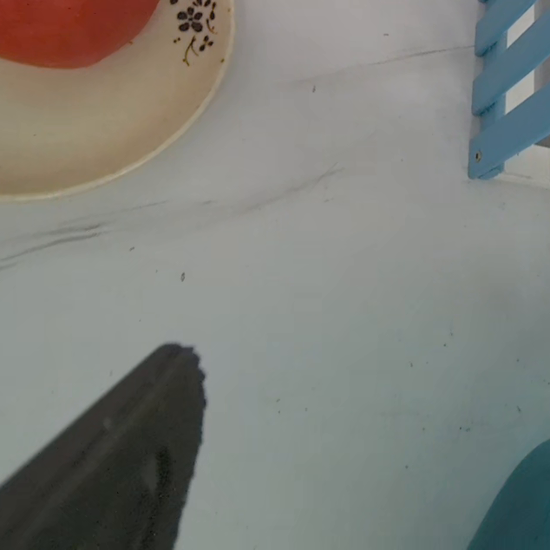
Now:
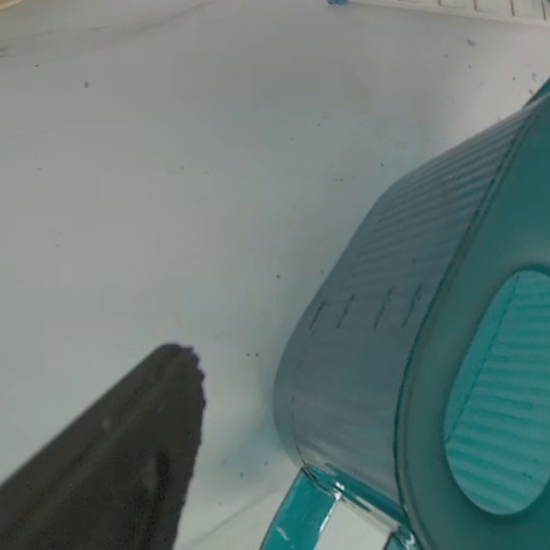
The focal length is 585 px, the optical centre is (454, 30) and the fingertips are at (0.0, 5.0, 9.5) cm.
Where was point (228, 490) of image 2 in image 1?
out of view
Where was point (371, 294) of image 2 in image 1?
out of view
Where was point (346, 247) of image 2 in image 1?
[470, 548]
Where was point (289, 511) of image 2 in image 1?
out of view
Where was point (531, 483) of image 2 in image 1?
out of view
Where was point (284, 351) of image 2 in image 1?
out of view
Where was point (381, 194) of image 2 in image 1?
[519, 463]
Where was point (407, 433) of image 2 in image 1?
out of view
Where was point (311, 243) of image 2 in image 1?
[424, 527]
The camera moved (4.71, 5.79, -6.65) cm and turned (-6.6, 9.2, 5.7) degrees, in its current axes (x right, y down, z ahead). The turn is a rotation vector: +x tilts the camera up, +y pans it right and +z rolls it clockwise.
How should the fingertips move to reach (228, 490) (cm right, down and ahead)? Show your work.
In image 1: out of view, so can't triangulate
Depth by eye: about 28.1 cm
Right of the camera: about -11.0 cm
Down from the camera: about 20.8 cm
Offset = (right, down, depth) - fingertips = (-11.0, 20.8, 28.1) - (0.0, 5.0, 9.5) = (-11.0, 15.8, 18.6) cm
Would closing now pinch that exact spot? no
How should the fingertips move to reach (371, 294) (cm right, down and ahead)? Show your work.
In image 1: out of view, so can't triangulate
Depth by eye: about 23.6 cm
Right of the camera: about -3.4 cm
Down from the camera: about 10.0 cm
Offset = (right, down, depth) - fingertips = (-3.4, 10.0, 23.6) - (0.0, 5.0, 9.5) = (-3.4, 5.0, 14.1) cm
Would closing now pinch that exact spot? no
